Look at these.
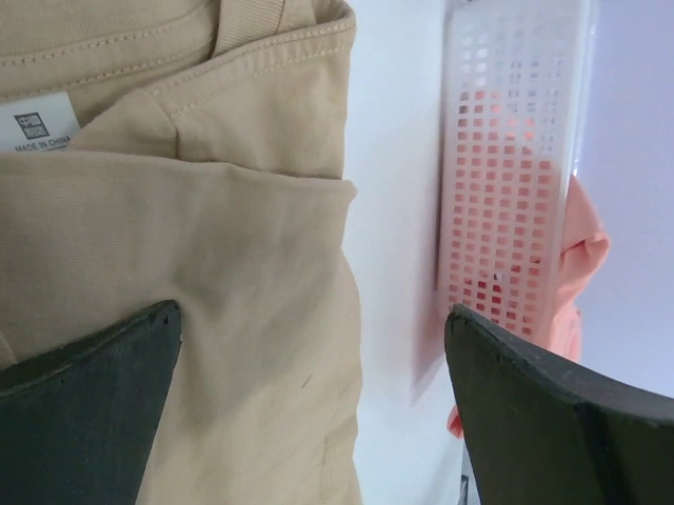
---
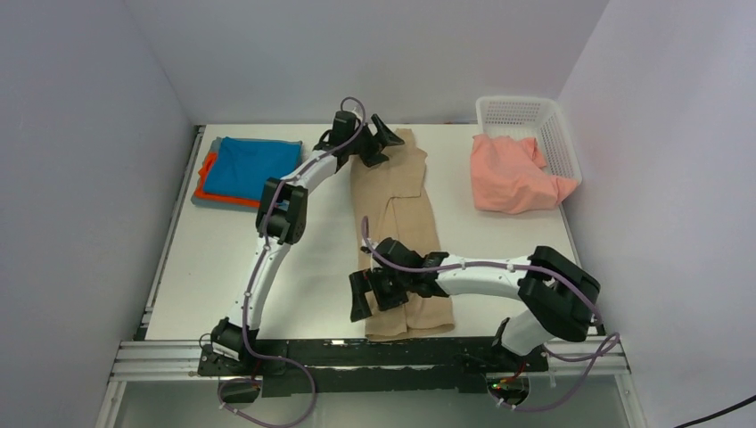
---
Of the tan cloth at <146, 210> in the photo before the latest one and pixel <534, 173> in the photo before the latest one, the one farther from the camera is pixel <534, 173> in the photo before the latest one.
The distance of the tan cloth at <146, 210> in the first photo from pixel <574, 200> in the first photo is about 29.8 cm.
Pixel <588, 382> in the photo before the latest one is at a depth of 8.3 cm.
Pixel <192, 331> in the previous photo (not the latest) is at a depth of 14.7 cm.
